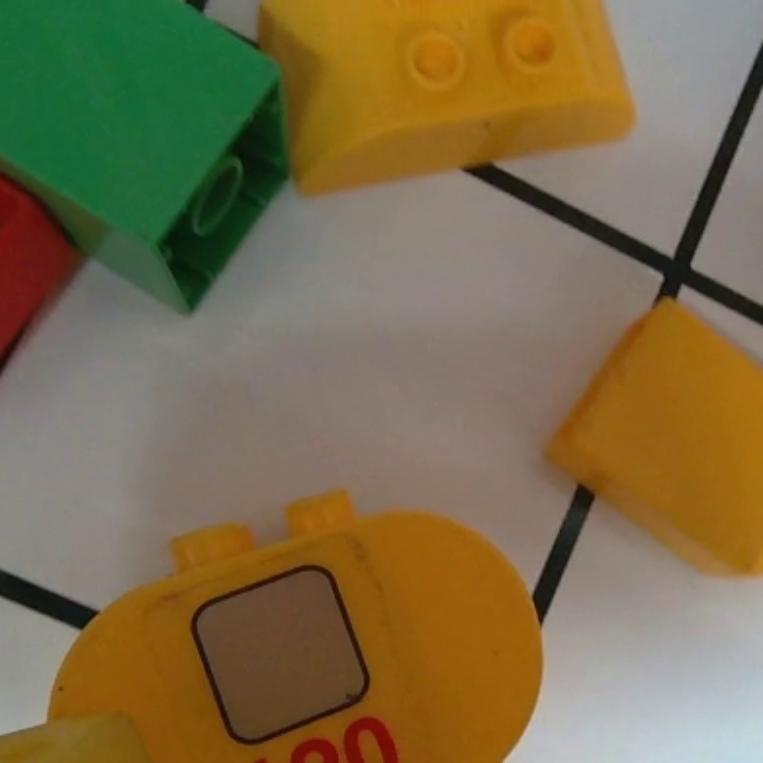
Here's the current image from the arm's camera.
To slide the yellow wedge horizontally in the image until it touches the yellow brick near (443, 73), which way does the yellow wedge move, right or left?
Left
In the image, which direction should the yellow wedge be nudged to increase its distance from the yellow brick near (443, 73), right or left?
Right
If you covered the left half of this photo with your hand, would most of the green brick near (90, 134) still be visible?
No
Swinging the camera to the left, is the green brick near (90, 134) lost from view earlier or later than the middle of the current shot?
Later
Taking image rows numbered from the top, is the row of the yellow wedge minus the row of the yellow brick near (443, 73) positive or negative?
Positive
